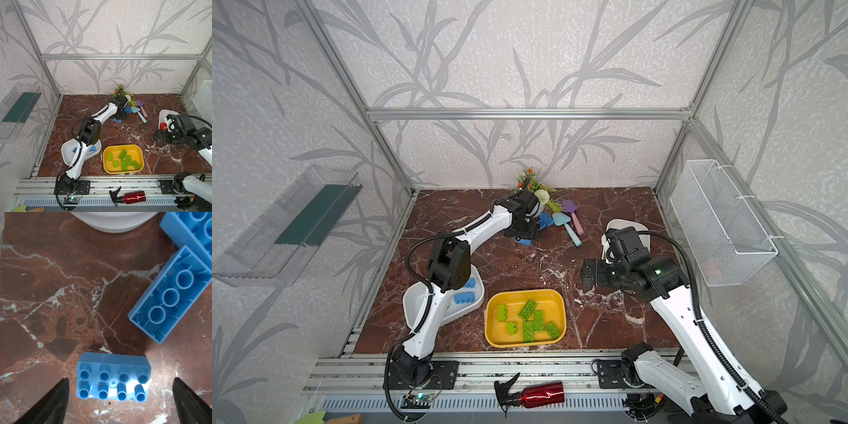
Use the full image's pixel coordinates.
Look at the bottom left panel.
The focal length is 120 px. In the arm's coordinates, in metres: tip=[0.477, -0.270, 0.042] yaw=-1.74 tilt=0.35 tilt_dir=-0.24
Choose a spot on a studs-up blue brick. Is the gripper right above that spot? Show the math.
Studs-up blue brick: at (113, 377)
Spot straight below the gripper: (119, 381)
Error right in the picture ≈ -0.004 m
Error up in the picture ≈ 0.002 m
Picture right, in the arm's axes = (cos(yaw), sin(yaw)) = (cos(-1.74), sin(-1.74)) = (-0.168, -0.986)
Picture up, in the arm's axes = (-sin(yaw), cos(yaw)) = (0.986, -0.168)
Move = error right · picture right + error up · picture up = -0.004 · (-0.168, -0.986) + 0.002 · (0.986, -0.168) = (0.003, 0.004) m
New position = tip + move = (0.477, -0.270) + (0.003, 0.004) = (0.480, -0.266) m
Distance to move = √(0.003² + 0.004²) = 0.005 m
Lined up (within 0.02 m)? 0.005 < 0.02, so yes
